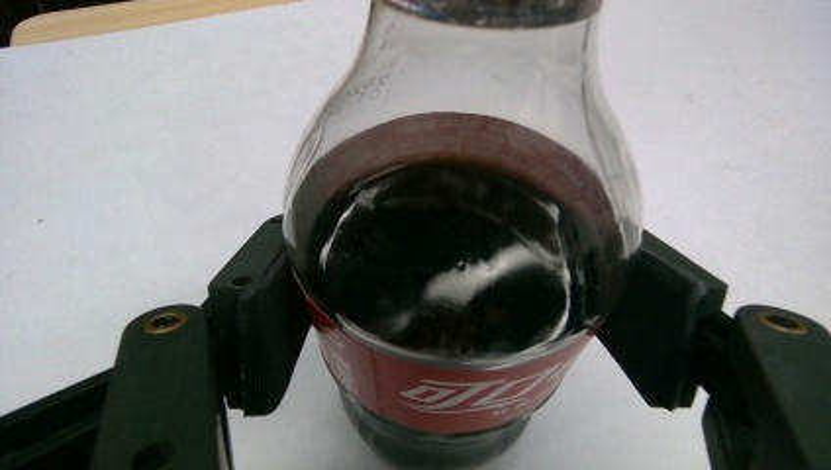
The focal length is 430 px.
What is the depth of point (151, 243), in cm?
19.2
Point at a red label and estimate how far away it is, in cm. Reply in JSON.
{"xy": [447, 400], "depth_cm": 7.7}
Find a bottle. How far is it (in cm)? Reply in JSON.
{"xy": [463, 222], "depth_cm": 6.8}
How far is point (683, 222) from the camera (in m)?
0.212
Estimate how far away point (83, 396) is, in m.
0.063
